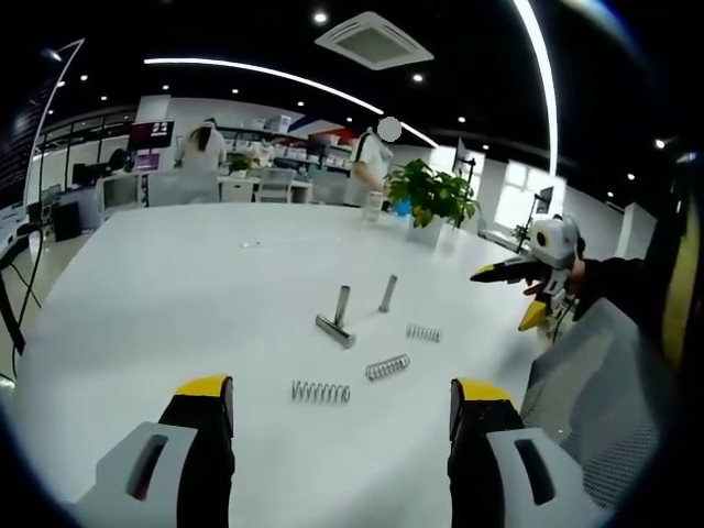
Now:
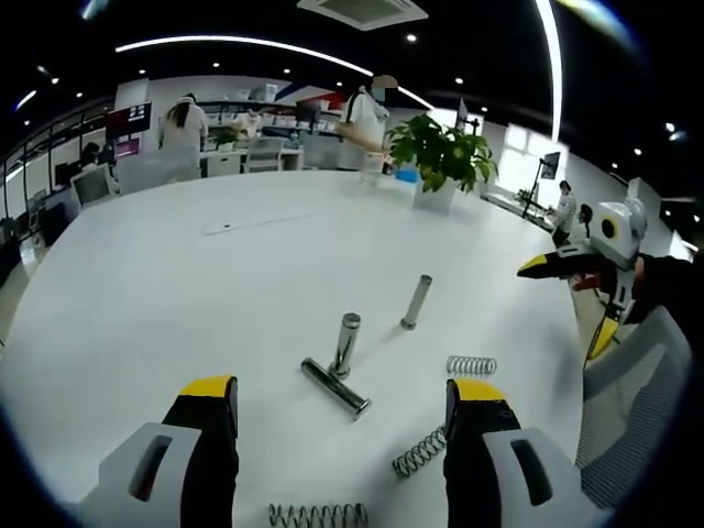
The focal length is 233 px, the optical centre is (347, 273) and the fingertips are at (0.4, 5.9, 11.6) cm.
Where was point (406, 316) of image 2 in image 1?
[382, 304]
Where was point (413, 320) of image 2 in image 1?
[386, 307]
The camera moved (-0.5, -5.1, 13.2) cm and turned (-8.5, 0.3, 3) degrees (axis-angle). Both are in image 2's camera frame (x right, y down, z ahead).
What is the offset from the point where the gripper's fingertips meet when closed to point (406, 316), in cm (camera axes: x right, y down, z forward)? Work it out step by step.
Same point in image 1: (382, 304)
Lens distortion: small
With the camera's turn undone = (382, 304) rotated by (8.5, -0.3, -3) degrees = (381, 267)
Parallax in y = 267 - 316 = -49 px
Pixels from centre = 267 - 273 = -6 px
Depth = (focal length * move down - pixels from centre * move ahead) / parallax = (233 * (-5.1) - (-6) * 13.2) / (-49) = (-1188.3 - (-79.2)) / (-49) = -1109.1 / (-49) = 22.6 cm
Right of the camera ~ 6.0 cm
Down from the camera ~ 4.3 cm
From the fingertips = (right, down, depth) - fingertips = (6.0, 4.3, 22.6) - (0.4, 5.9, 11.6) = (5.6, -1.6, 11.0) cm
Would the fingertips close on that exact spot? no
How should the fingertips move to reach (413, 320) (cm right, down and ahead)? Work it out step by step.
Same point in image 1: (386, 307)
Lens distortion: small
With the camera's turn undone = (386, 307) rotated by (8.5, -0.3, -3) degrees = (385, 270)
Parallax in y = 270 - 320 = -50 px
Pixels from centre = 270 - 273 = -3 px
Depth = (focal length * move down - pixels from centre * move ahead) / parallax = (233 * (-5.1) - (-3) * 13.2) / (-50) = (-1188.3 - (-39.6)) / (-50) = -1148.7 / (-50) = 23.0 cm
Right of the camera ~ 6.8 cm
Down from the camera ~ 4.8 cm
From the fingertips = (right, down, depth) - fingertips = (6.8, 4.8, 23.0) - (0.4, 5.9, 11.6) = (6.4, -1.1, 11.4) cm
Would the fingertips close on that exact spot? no
